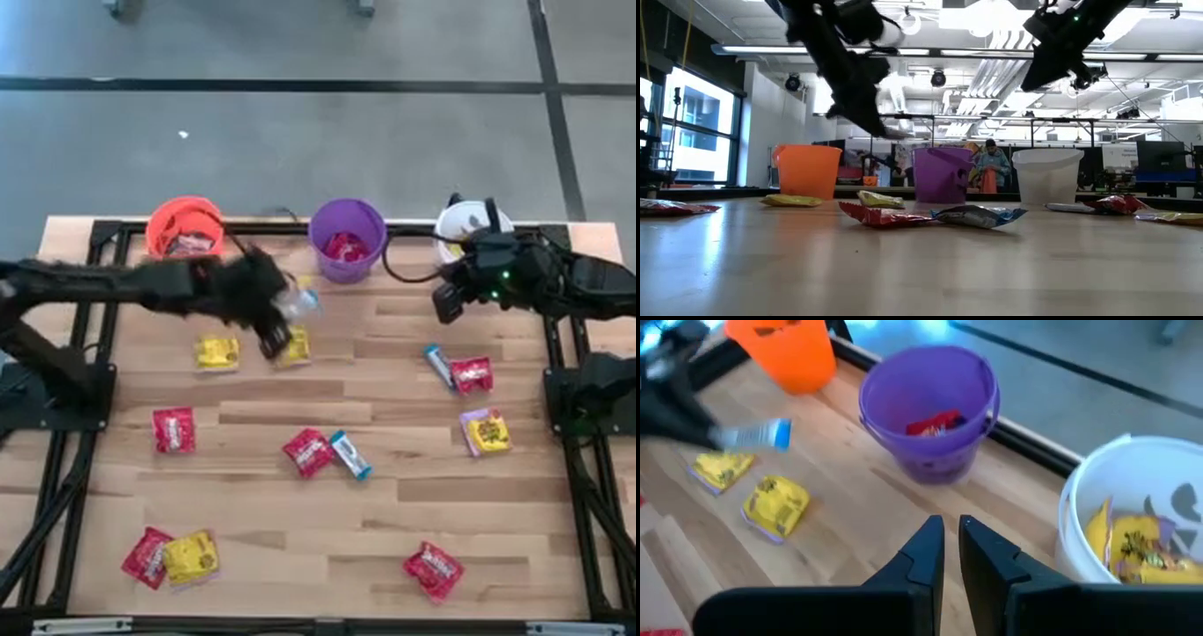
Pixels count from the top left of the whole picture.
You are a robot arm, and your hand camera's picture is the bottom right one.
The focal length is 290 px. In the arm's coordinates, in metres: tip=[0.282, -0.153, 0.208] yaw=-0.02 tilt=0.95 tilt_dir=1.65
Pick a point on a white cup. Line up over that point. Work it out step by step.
White cup: pixel (1092, 496)
Going straight down, the gripper lands at: (967, 613)
Offset right in the image: about 0.127 m
Offset up in the image: about 0.091 m
Image right, in the arm's axes = (cos(yaw), sin(yaw)) = (cos(-0.02), sin(-0.02)) = (1.000, -0.020)
Image up, in the arm's axes = (-sin(yaw), cos(yaw)) = (0.020, 1.000)
Move = offset right * image right + offset up * image up = 0.127 * (1.000, -0.020) + 0.091 * (0.020, 1.000) = (0.129, 0.088) m
New position = tip + move = (0.282, -0.153) + (0.129, 0.088) = (0.411, -0.065) m
Distance to move = sqrt(0.129^2 + 0.088^2) = 0.156 m
Lined up before the move (within 0.02 m)? 0.156 >= 0.02, so no
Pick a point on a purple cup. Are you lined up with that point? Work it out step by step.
Purple cup: pixel (930, 408)
Going straight down, the gripper lands at: (967, 613)
Offset right in the image: about -0.030 m
Offset up in the image: about 0.258 m
Image right, in the arm's axes = (cos(yaw), sin(yaw)) = (cos(-0.02), sin(-0.02)) = (1.000, -0.020)
Image up, in the arm's axes = (-sin(yaw), cos(yaw)) = (0.020, 1.000)
Move = offset right * image right + offset up * image up = -0.030 * (1.000, -0.020) + 0.258 * (0.020, 1.000) = (-0.025, 0.259) m
New position = tip + move = (0.282, -0.153) + (-0.025, 0.259) = (0.257, 0.106) m
Distance to move = sqrt((-0.025)^2 + 0.259^2) = 0.260 m
Lined up (within 0.02 m)? 0.260 >= 0.02, so no
